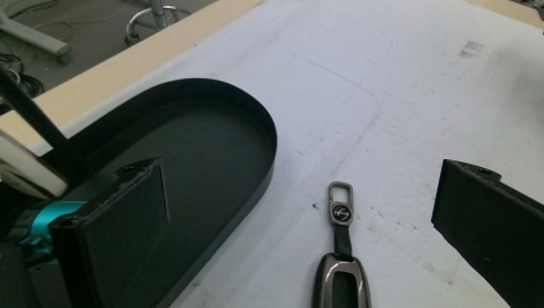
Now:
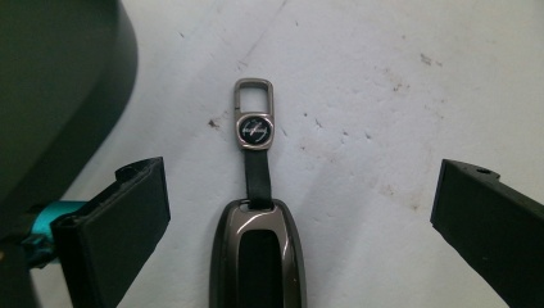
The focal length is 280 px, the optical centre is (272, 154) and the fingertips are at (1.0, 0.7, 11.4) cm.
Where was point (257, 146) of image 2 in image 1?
[342, 223]
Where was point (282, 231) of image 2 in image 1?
[359, 276]
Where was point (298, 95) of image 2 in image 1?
[368, 195]
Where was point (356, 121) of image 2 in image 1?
[406, 216]
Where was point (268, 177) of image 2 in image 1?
[349, 242]
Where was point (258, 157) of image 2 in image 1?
[343, 229]
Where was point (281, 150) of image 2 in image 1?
[356, 228]
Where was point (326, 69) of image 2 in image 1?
[386, 181]
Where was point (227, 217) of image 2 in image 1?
[325, 262]
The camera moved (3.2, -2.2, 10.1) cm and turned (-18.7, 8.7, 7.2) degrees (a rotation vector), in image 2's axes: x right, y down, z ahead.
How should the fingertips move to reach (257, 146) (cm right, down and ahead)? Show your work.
Same point in image 1: (342, 223)
Lens distortion: small
Without the rotation = (342, 223) rotated by (18.7, -8.7, -7.2) degrees = (299, 123)
Disparity in x = 299 - 257 = 42 px
Pixels from centre = 299 - 272 = 27 px
Depth = (focal length * move right - pixels from centre * move ahead) / disparity = (280 * 3.2 - 27 * 10.1) / 42 = (896 - 272.7) / 42 = 623.3 / 42 = 14.8 cm
Right of the camera = (x - centre x) * depth / focal length = (257 - 272) * 14.8 / 280 = -0.8 cm
Down from the camera = (y - centre y) * depth / focal length = (146 - 154) * 14.8 / 280 = -0.4 cm
From the fingertips = (right, down, depth) - fingertips = (-0.8, -0.4, 14.8) - (1.0, 0.7, 11.4) = (-1.8, -1.1, 3.4) cm
Between the fingers? no
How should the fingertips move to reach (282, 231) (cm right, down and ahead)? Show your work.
Same point in image 1: (359, 276)
Lens distortion: small
Without the rotation = (359, 276) rotated by (18.7, -8.7, -7.2) degrees = (317, 168)
Disparity in y = 168 - 231 = -63 px
Pixels from centre = 168 - 154 = 14 px
Depth = (focal length * move down - pixels from centre * move ahead) / disparity = (280 * (-2.2) - 14 * 10.1) / (-63) = (-616 - 141.4) / (-63) = -757.4 / (-63) = 12.0 cm
Right of the camera = (x - centre x) * depth / focal length = (282 - 272) * 12.0 / 280 = 0.4 cm
Down from the camera = (y - centre y) * depth / focal length = (231 - 154) * 12.0 / 280 = 3.3 cm
From the fingertips = (right, down, depth) - fingertips = (0.4, 3.3, 12.0) - (1.0, 0.7, 11.4) = (-0.6, 2.6, 0.6) cm
Between the fingers? no
